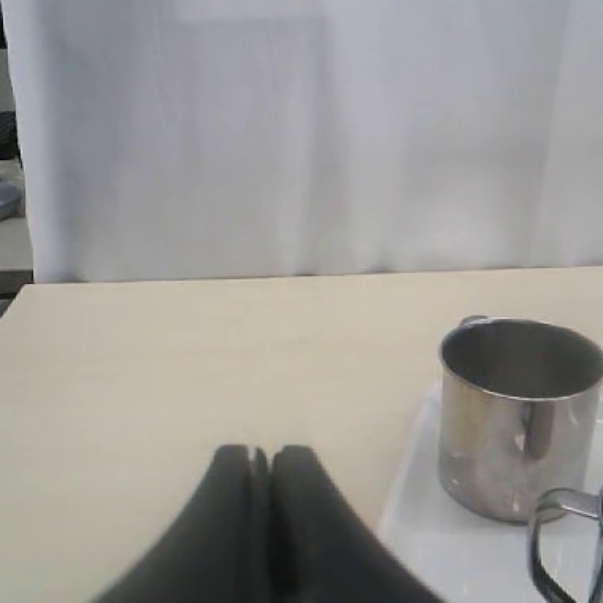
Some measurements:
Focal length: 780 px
1. With columns numbered from the right edge, is the column shift that would bring the steel mugs to the centre positive or negative?
positive
2. If the steel mugs is the target, which direction of camera turn would worsen the aim, right or left?
left
3. Turn this picture through a half turn: is the tray near (470,548) then on the right or left of it?
left
